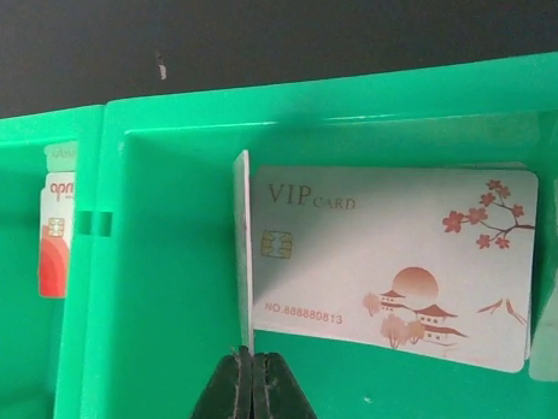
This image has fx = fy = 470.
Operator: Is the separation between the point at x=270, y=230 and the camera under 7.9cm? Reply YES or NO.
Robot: NO
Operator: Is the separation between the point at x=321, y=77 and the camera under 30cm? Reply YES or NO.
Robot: YES
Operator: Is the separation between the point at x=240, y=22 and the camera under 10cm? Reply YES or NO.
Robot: NO
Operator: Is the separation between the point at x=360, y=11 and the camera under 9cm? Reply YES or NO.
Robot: NO
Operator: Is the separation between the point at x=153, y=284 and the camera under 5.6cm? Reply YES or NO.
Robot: NO
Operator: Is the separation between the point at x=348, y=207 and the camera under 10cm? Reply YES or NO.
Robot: NO
